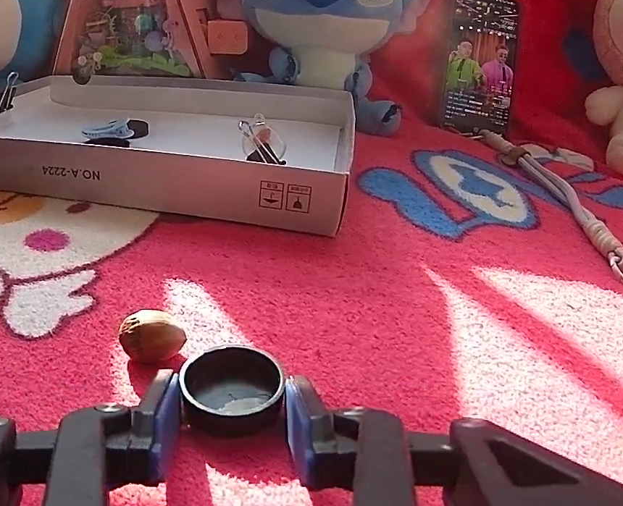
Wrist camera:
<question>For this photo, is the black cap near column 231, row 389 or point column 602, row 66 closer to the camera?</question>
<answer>The black cap near column 231, row 389.</answer>
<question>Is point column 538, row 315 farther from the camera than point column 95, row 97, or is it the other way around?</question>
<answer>Point column 95, row 97.</answer>
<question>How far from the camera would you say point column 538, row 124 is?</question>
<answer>20.3 inches.</answer>
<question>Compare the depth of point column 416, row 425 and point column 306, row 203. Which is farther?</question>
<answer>Point column 306, row 203.</answer>
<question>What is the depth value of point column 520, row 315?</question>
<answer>9.0 inches.</answer>
